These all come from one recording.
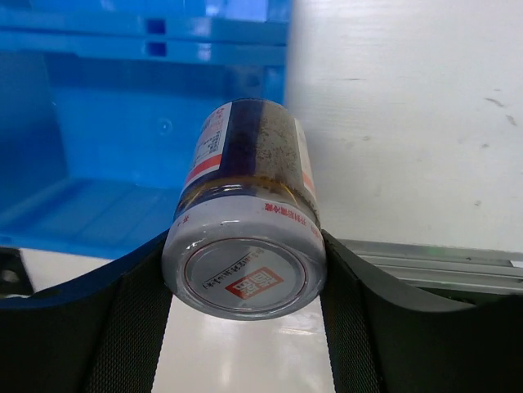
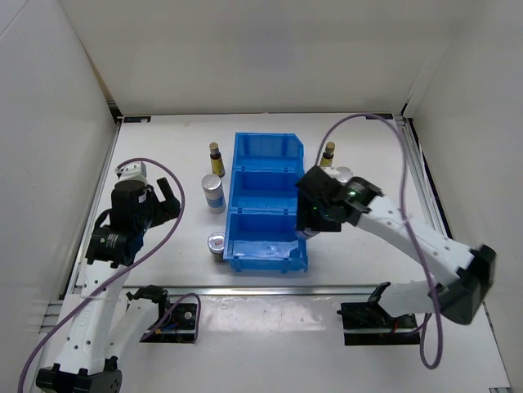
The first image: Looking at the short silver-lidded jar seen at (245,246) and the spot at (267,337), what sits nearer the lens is the short silver-lidded jar seen at (245,246).
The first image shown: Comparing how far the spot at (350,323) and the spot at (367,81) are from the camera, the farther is the spot at (367,81).
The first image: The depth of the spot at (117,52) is 17.2 cm.
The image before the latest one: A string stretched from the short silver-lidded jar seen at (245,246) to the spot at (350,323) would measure 3.9 cm.
